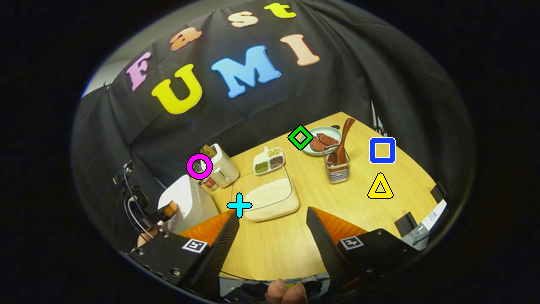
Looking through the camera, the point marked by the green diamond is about 69.0 cm away.
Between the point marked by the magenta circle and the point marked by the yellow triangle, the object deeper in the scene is the point marked by the magenta circle.
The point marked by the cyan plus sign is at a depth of 49.8 cm.
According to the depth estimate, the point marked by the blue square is 39.0 cm from the camera.
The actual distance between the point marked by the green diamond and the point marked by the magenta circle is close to 52.6 cm.
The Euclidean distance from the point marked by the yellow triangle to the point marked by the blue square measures 17.9 cm.
